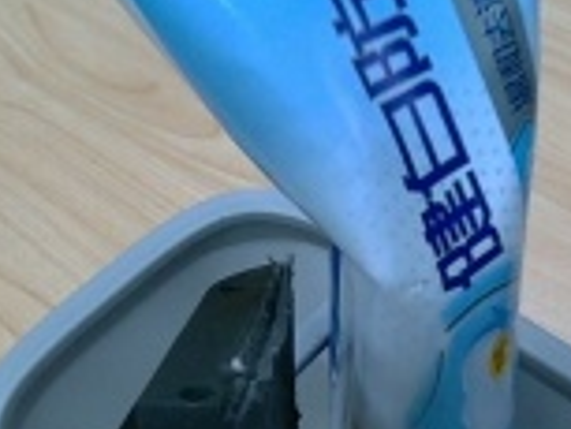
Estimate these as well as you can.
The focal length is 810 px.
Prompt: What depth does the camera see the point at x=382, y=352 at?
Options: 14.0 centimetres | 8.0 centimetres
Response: 8.0 centimetres

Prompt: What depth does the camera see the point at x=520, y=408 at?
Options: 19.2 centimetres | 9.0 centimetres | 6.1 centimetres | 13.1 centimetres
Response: 13.1 centimetres

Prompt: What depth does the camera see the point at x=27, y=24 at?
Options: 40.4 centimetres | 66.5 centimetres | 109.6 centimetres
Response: 40.4 centimetres

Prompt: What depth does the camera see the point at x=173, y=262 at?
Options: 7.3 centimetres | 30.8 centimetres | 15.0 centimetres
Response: 15.0 centimetres

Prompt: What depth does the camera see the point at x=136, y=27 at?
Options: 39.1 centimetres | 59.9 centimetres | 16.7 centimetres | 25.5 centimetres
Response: 39.1 centimetres

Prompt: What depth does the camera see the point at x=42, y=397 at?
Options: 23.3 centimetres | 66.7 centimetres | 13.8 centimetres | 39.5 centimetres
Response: 13.8 centimetres

